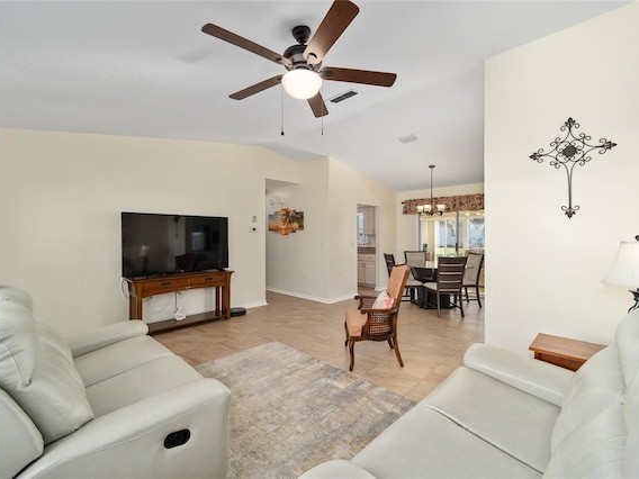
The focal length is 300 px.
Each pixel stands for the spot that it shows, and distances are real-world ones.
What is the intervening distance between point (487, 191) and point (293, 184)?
4.33 m

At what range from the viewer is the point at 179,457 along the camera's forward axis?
49.3 inches

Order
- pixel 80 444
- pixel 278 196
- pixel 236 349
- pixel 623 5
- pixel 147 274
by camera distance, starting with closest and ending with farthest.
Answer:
pixel 80 444, pixel 623 5, pixel 236 349, pixel 147 274, pixel 278 196

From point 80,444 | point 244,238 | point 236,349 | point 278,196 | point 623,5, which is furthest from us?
point 278,196

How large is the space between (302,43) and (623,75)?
229 centimetres

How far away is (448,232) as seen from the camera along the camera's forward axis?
7633 millimetres

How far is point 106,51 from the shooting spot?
7.34 feet

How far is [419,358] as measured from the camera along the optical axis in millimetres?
3129

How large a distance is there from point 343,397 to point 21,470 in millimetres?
1874

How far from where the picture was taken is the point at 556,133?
2329 millimetres

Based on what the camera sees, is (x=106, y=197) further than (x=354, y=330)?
Yes

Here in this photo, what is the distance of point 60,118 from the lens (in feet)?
11.0

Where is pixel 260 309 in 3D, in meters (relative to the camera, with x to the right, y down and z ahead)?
(-1.02, 1.23, 5.29)

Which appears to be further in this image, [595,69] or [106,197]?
[106,197]

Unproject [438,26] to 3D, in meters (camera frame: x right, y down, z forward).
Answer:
(0.90, -1.61, 2.24)

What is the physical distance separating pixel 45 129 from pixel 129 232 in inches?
57.1

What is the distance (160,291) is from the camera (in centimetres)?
402

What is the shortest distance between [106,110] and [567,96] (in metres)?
4.30

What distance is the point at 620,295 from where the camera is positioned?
6.91ft

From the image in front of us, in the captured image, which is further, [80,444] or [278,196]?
[278,196]

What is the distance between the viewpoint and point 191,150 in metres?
4.70

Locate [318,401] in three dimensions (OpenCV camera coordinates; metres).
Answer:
(0.00, 1.26, 2.33)

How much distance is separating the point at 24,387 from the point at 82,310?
137 inches
